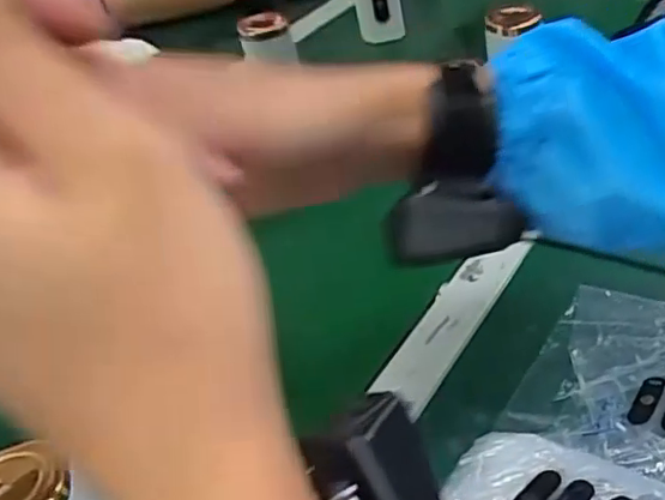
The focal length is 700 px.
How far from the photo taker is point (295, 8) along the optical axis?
1.128 metres

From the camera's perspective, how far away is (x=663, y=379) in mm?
400

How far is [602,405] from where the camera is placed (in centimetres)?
40.3

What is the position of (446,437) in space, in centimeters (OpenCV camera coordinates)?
(7.1, 11.5, 41.5)

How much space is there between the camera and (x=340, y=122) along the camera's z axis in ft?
0.972

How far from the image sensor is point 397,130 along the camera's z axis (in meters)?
0.314

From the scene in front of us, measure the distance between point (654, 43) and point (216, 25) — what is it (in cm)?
85.1

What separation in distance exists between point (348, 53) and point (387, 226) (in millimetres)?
673

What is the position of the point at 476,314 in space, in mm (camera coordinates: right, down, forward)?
(107, 48, 498)

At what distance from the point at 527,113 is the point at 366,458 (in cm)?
19.2

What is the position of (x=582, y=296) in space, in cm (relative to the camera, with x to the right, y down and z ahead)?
(18.4, 3.4, 48.0)

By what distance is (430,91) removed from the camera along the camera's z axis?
1.031 feet

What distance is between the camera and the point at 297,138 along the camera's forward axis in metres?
0.283

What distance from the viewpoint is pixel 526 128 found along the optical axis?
317 mm

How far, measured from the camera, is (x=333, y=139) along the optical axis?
11.71 inches
